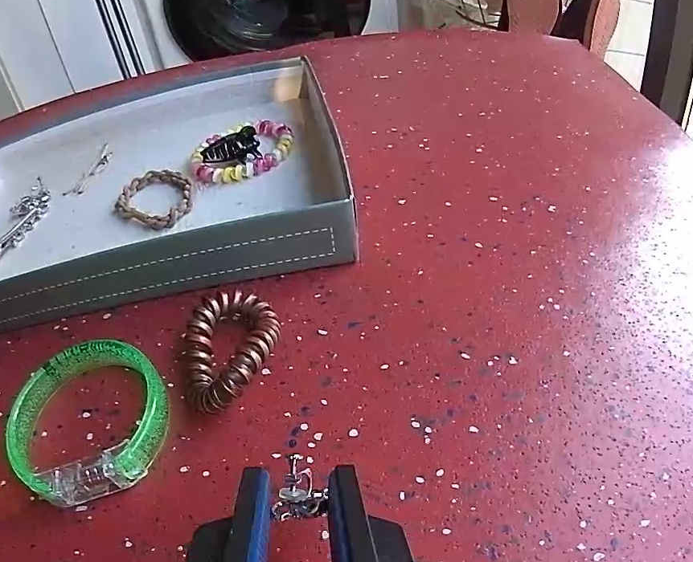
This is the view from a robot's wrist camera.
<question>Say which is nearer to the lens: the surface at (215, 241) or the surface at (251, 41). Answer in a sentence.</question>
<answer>Of the surface at (215, 241) and the surface at (251, 41), the shallower in depth is the surface at (215, 241).</answer>
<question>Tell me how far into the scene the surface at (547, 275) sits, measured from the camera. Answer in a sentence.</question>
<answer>The camera is separated from the surface at (547, 275) by 22.5 centimeters.</answer>
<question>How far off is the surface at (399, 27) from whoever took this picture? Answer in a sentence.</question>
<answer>Along the camera's viewing axis, the surface at (399, 27) is 121.5 centimeters out.</answer>
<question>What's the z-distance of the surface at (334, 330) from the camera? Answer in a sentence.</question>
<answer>From the lens, the surface at (334, 330) is about 21.0 centimeters away.</answer>
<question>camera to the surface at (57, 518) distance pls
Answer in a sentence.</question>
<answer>Along the camera's viewing axis, the surface at (57, 518) is 15.3 centimeters out.</answer>
